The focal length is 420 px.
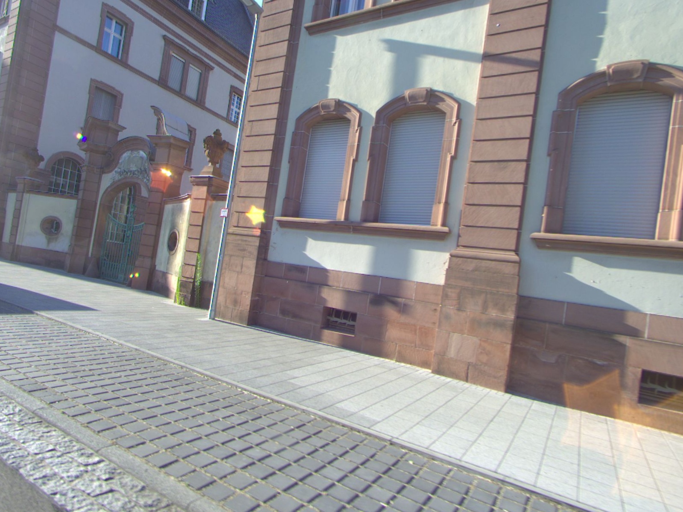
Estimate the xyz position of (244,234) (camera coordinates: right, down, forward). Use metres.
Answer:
(-2.27, -0.48, 9.74)

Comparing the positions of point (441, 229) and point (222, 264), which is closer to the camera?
point (441, 229)

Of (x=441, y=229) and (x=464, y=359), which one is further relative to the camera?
(x=441, y=229)

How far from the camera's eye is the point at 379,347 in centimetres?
796

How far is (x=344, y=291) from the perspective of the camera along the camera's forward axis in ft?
27.8

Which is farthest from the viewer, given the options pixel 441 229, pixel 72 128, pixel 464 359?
pixel 72 128

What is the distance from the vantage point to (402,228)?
7954 mm

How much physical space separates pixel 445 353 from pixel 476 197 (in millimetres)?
2603

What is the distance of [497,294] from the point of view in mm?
6874

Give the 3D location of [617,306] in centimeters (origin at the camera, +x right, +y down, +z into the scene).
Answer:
(398, 71, 633)

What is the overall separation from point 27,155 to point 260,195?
14.1 m

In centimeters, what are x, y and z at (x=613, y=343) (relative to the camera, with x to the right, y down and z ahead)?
(387, 121, 623)

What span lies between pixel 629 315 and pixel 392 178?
14.8 feet

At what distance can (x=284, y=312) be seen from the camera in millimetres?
9167

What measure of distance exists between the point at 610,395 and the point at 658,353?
819mm

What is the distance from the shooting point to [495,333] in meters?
6.82

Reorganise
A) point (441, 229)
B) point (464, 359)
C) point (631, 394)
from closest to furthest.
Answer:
1. point (631, 394)
2. point (464, 359)
3. point (441, 229)

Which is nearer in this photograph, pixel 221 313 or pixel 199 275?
pixel 221 313

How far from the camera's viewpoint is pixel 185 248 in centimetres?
1152

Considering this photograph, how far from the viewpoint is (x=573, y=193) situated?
22.9 feet

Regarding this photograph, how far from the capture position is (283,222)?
9436 millimetres

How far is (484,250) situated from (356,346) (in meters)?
2.94

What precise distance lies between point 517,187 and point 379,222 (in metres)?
2.64
